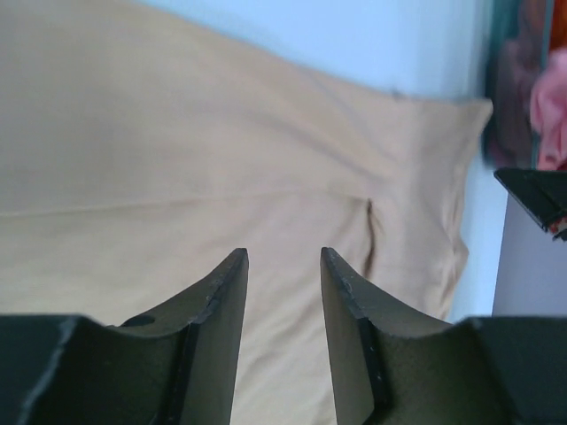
1. What's the lateral misalignment of the tan cloth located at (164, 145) relative to the jaws?
A. right: 6.9 centimeters
B. left: 6.9 centimeters
B
2. In this picture, how far from the camera is the tan cloth?
A. 56.7 centimeters
B. 12.0 centimeters
C. 33.8 centimeters
D. 20.2 centimeters
D
